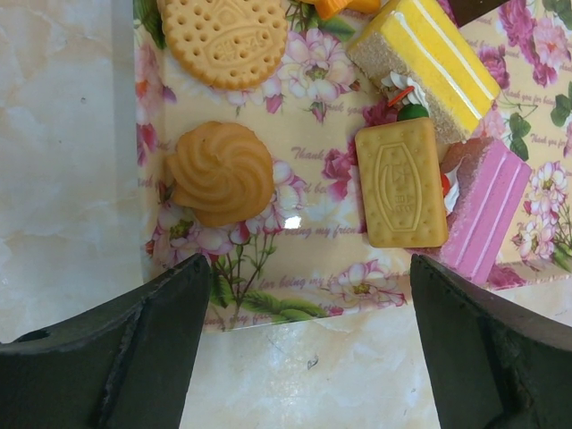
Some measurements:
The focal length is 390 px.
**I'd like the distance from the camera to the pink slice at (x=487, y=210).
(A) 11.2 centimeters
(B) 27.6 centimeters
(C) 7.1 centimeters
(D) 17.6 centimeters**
(D) 17.6 centimeters

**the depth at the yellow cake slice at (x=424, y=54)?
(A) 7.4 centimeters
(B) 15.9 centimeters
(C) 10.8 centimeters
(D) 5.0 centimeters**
(B) 15.9 centimeters

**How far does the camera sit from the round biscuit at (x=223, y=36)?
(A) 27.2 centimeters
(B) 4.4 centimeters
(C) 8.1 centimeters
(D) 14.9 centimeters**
(D) 14.9 centimeters

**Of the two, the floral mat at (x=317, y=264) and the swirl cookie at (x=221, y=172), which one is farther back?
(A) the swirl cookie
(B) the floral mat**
(B) the floral mat

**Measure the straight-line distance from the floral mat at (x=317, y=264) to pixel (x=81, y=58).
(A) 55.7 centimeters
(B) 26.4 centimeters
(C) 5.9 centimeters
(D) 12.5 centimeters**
(D) 12.5 centimeters

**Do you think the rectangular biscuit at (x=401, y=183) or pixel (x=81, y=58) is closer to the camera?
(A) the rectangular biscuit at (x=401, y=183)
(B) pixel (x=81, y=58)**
(B) pixel (x=81, y=58)

